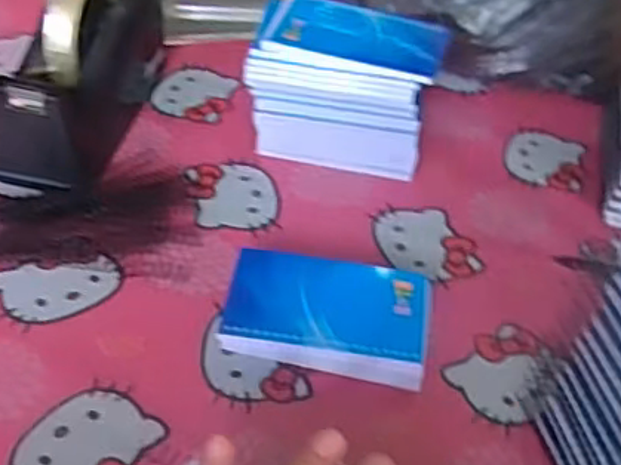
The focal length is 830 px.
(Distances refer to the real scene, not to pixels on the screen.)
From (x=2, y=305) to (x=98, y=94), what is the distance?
0.196 m

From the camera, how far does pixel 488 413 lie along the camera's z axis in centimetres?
53.6

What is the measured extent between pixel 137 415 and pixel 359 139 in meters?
0.298

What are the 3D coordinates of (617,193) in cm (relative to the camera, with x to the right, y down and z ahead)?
(24.6, -3.1, 66.5)

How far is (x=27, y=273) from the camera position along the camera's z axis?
1.940 feet

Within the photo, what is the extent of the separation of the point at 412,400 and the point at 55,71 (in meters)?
0.368

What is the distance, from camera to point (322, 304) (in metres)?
0.555

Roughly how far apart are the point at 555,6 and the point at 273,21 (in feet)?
0.859

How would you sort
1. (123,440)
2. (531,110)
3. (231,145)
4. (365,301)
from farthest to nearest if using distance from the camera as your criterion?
(531,110) → (231,145) → (365,301) → (123,440)

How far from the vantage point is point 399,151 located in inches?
27.10

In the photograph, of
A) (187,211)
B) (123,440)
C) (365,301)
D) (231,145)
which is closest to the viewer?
(123,440)

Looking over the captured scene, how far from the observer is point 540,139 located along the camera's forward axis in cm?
76.4

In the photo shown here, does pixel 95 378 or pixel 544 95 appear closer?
pixel 95 378

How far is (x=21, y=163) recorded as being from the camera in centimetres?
62.5

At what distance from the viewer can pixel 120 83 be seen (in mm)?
701

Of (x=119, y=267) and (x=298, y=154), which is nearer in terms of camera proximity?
(x=119, y=267)

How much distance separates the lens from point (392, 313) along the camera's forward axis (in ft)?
1.814

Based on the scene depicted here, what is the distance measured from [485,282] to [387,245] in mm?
80

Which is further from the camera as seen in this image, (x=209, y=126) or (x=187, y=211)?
(x=209, y=126)

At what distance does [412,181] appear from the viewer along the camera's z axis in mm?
707

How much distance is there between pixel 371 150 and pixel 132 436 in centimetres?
31.4

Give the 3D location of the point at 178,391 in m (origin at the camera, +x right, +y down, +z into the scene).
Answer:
(-0.085, 0.103, 0.530)

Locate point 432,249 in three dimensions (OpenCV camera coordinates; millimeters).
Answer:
(95, 13, 645)
